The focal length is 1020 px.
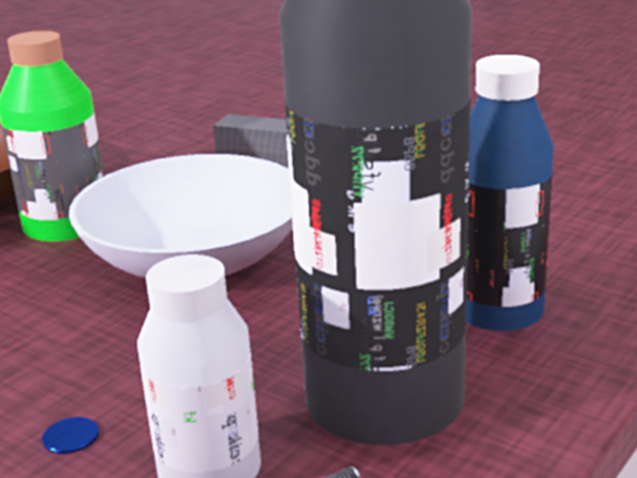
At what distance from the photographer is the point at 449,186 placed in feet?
1.335

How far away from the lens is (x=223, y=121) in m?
0.739

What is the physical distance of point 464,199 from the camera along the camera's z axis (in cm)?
42.2

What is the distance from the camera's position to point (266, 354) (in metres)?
0.523

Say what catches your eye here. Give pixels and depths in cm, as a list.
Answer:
- bottle (198, 382): 40.0 cm
- coin (70, 435): 46.9 cm
- bowl (186, 212): 66.0 cm

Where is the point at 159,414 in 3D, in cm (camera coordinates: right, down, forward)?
(-6.4, 7.1, 41.3)

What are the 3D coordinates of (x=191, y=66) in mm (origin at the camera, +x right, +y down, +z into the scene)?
(-120, -165, 979)

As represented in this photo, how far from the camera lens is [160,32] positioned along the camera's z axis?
1.091m

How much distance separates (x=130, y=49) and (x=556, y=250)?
579mm

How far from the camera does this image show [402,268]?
41.2cm

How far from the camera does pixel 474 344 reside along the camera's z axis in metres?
0.520

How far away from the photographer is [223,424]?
0.412 m
